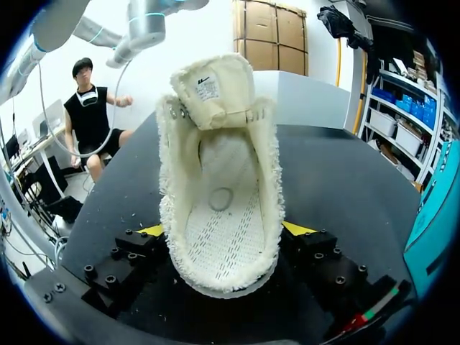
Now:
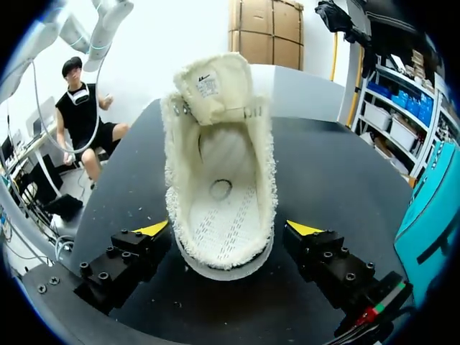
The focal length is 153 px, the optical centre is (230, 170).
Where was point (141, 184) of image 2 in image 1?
[137, 189]
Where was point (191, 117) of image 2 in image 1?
[189, 121]
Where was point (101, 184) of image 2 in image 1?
[98, 188]
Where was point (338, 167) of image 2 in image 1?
[346, 175]
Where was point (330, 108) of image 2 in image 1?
[336, 115]
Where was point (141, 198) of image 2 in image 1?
[135, 203]
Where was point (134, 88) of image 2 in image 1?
[140, 95]
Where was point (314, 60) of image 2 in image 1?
[319, 67]
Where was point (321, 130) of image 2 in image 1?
[327, 137]
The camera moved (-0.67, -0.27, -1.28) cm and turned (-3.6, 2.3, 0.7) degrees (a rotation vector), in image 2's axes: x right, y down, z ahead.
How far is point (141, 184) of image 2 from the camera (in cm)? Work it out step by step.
Match in image 1: (137, 189)
Lens distortion: too large to triangulate
Depth by eye ≈ 17.2 cm
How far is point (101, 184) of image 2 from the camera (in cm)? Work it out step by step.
Match in image 1: (98, 188)
Lens distortion: too large to triangulate
Depth by eye ≈ 16.6 cm
